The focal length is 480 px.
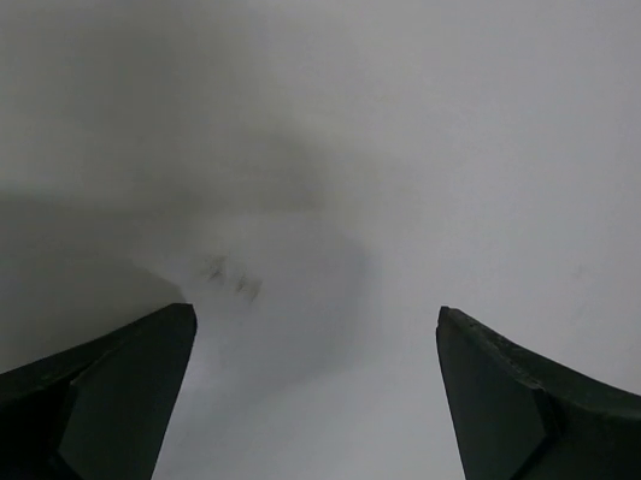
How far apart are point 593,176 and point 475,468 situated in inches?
10.03

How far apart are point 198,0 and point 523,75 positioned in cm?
16.3

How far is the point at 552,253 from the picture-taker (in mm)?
294

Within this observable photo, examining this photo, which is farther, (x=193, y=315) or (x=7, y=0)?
(x=193, y=315)

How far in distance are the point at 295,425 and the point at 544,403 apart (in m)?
0.14

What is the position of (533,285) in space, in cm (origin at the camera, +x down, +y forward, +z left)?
(2.8, 28.9, -13.2)

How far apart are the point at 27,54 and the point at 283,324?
0.12 metres

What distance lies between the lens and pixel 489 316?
26.9cm

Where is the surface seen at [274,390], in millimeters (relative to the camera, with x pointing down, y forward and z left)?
(60, 186, 18)

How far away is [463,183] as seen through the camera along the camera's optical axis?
0.731 feet

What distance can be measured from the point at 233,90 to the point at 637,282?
401 mm

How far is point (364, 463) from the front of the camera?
0.23 metres

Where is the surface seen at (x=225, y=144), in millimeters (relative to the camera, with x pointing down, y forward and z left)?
(-29, 148, 29)

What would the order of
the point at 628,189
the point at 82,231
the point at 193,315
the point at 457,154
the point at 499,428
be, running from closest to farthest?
the point at 499,428
the point at 82,231
the point at 193,315
the point at 457,154
the point at 628,189

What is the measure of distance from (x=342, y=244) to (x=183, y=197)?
6.8cm

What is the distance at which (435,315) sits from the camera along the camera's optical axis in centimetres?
23.7

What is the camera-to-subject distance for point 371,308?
0.680 feet

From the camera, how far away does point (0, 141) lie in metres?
0.11

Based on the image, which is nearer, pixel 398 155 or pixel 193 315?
pixel 193 315

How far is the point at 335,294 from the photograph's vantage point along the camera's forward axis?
0.630 ft

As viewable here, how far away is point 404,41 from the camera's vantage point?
0.18m

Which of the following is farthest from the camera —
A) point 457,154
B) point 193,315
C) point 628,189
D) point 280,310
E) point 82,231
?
point 628,189

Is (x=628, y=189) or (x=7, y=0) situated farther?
(x=628, y=189)
